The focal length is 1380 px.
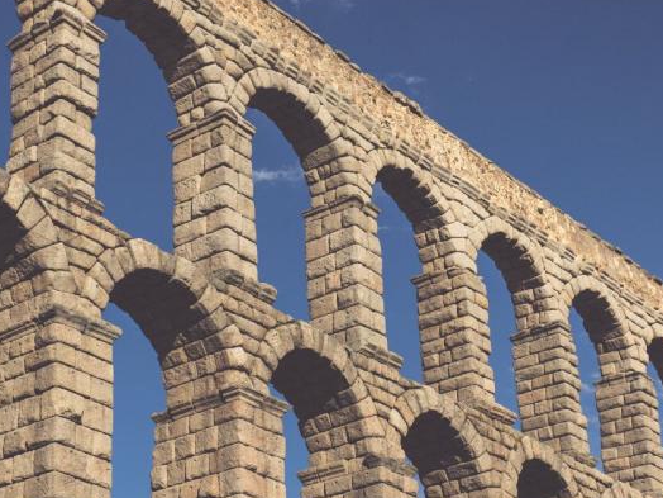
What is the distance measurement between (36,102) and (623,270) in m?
17.4

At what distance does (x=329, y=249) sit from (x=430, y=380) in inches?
138

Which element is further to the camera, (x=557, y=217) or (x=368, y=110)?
(x=557, y=217)

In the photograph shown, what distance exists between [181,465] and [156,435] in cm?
67

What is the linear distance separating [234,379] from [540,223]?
12.1m

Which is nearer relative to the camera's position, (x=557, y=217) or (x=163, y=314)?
(x=163, y=314)

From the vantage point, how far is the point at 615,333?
30173 millimetres

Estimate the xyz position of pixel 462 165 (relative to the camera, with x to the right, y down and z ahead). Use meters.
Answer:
(2.42, -1.55, 26.46)

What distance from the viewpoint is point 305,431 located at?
67.1 feet

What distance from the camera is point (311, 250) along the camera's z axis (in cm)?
2224

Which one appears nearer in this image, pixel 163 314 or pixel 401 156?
pixel 163 314

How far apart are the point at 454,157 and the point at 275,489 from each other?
10.2m

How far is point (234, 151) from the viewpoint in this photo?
65.9 feet

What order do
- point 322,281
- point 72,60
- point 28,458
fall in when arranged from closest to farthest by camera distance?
point 28,458 < point 72,60 < point 322,281

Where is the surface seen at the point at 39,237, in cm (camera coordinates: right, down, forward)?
(-339, -14, 1592)

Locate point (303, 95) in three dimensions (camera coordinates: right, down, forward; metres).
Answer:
(-0.47, -2.46, 22.47)

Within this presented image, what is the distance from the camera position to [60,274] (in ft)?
52.2

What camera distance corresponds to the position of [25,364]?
15.5m

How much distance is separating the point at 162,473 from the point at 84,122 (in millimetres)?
4672

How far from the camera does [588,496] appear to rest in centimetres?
2511

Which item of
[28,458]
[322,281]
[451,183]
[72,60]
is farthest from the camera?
[451,183]

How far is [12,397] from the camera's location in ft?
50.5

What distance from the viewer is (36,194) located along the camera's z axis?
16.2 m
